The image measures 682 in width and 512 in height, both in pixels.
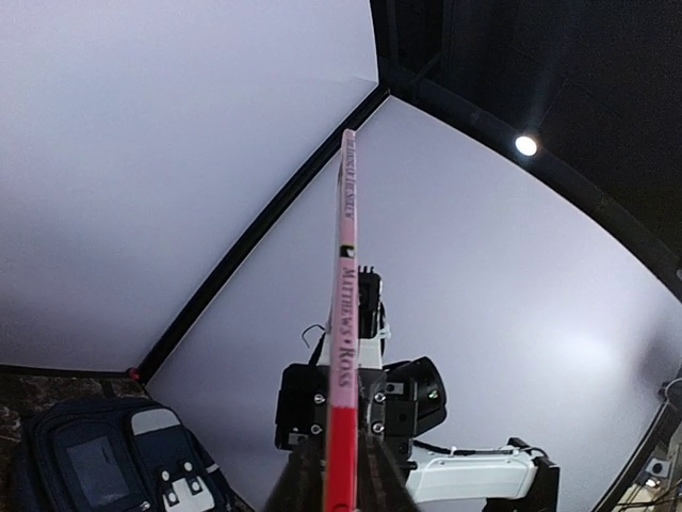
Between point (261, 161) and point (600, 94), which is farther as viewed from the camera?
point (600, 94)

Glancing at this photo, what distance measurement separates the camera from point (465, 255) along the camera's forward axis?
0.73 meters

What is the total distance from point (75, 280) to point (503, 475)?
672 millimetres

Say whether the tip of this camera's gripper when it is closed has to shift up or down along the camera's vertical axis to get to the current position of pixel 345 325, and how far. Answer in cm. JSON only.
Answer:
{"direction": "up", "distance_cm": 3.7}

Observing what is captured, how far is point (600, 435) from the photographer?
0.56 meters

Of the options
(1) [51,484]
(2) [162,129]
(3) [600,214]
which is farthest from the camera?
(3) [600,214]

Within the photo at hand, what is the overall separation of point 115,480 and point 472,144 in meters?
0.93

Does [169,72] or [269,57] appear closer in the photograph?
[169,72]

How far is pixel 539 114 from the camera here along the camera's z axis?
8.372ft

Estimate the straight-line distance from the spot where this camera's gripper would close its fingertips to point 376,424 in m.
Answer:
0.15

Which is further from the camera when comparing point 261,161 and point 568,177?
point 568,177

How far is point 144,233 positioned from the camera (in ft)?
1.90

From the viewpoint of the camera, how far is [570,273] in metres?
0.67

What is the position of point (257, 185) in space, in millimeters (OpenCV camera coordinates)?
(-161, -156, 769)

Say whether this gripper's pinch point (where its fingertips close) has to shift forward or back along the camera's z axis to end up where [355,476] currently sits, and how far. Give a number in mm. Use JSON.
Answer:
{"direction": "back", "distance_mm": 22}

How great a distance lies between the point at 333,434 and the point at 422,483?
13.00 inches

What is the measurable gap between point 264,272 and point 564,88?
2706 millimetres

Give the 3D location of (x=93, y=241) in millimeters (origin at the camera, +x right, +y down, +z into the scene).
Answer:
(-375, -25, 491)

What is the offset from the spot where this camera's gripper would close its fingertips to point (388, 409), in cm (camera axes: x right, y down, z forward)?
(4.0, 6.0, 16.7)

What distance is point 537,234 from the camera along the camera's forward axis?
0.71 metres

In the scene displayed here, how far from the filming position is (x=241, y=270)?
0.84 metres

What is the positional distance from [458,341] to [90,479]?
0.67 meters

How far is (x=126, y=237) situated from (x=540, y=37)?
2849mm

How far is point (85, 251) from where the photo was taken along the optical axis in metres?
0.49

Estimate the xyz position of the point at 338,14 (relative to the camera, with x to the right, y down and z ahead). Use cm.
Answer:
(1.3, -47.3, 60.4)

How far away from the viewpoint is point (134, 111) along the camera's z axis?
1.394 ft

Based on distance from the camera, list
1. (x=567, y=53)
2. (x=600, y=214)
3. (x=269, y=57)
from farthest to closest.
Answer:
(x=600, y=214), (x=567, y=53), (x=269, y=57)
